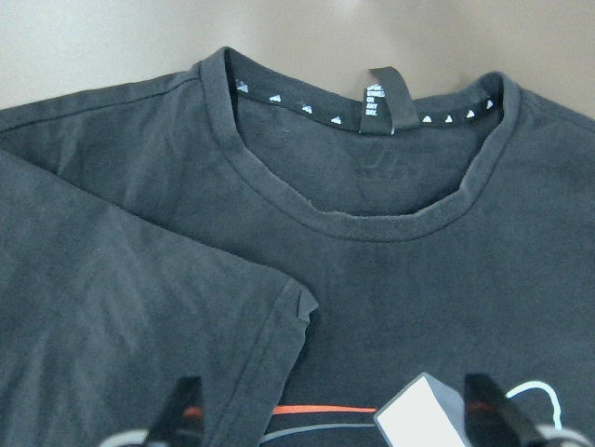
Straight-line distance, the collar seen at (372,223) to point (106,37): 20.7 cm.
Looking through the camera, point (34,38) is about 27.0 cm away.
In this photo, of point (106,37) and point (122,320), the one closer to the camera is point (122,320).
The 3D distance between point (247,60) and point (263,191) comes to 8.4 cm.
